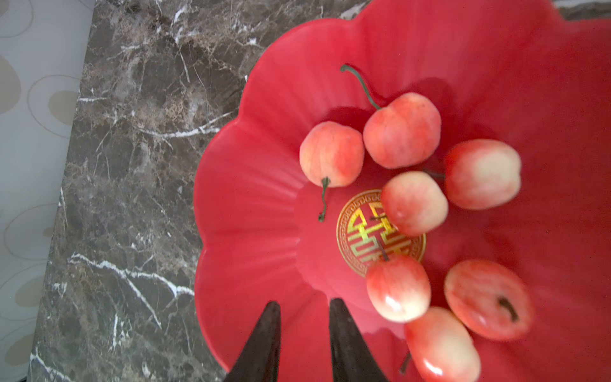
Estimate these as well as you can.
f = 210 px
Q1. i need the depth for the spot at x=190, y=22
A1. I'd say 25.0 centimeters.

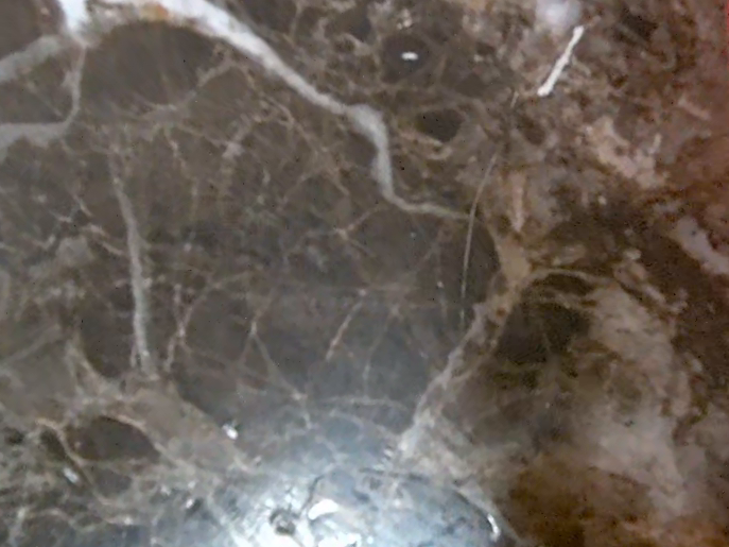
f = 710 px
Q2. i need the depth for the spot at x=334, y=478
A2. I'd say 13.3 centimeters.

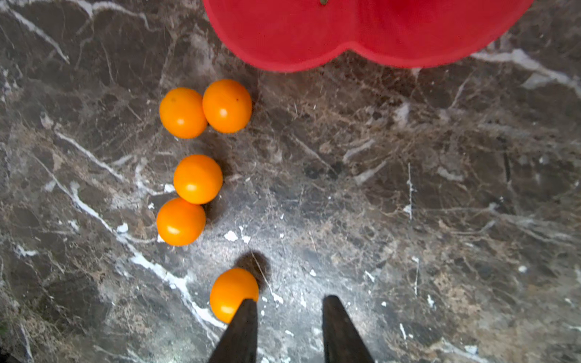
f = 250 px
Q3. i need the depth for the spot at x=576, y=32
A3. I'd say 13.7 centimeters.

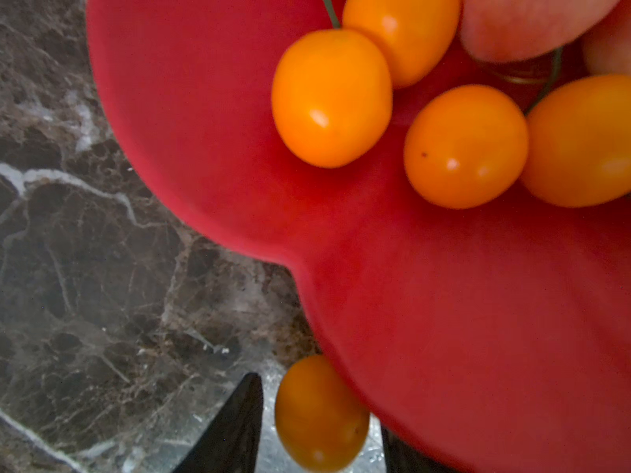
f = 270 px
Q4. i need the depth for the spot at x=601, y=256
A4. I'd say 7.8 centimeters.

